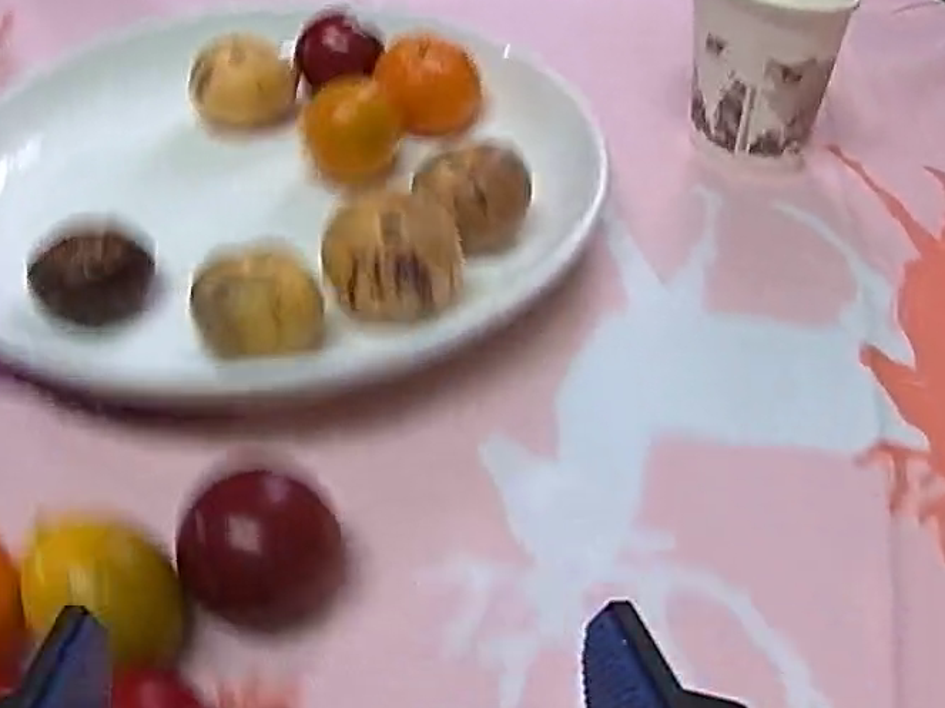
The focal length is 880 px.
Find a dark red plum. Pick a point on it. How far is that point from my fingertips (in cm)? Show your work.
Where the fingertips would meet: pixel (360, 637), depth ~ 12.9 cm
Dark red plum: pixel (258, 543), depth ~ 19.6 cm
Ahead = object depth - fingertip depth = 19.6 - 12.9 = 6.7 cm
Right of the fingertips ~ -2.2 cm
Down from the fingertips ~ -0.3 cm
Total distance = sqrt(ahead**2 + right**2 + down**2) = sqrt(6.7**2 + (-2.2)**2 + (-0.3)**2) = 7.1 cm
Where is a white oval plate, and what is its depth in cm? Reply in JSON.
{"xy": [23, 180], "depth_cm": 34.0}
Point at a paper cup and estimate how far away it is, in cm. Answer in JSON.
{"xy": [771, 80], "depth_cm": 29.9}
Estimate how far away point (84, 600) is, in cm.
18.4
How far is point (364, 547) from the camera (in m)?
0.227
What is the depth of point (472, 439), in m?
0.250
